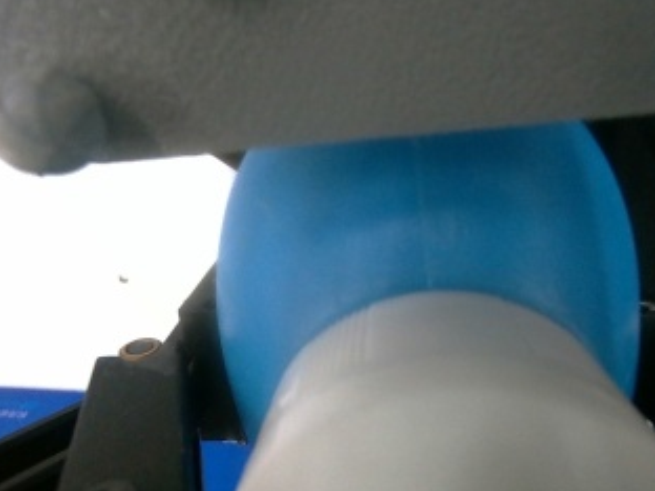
Operator: How far off is point (553, 343) from whoever took this picture?
Robot: It's 6.2 centimetres away.
Operator: How far off is point (404, 380) from whoever took this picture?
Robot: It's 5.4 centimetres away.
Operator: How far off is point (124, 301) from whoever took this picture?
Robot: It's 29.1 centimetres away.
Operator: How far off is point (55, 378) from whoever took this picture?
Robot: It's 32.2 centimetres away.
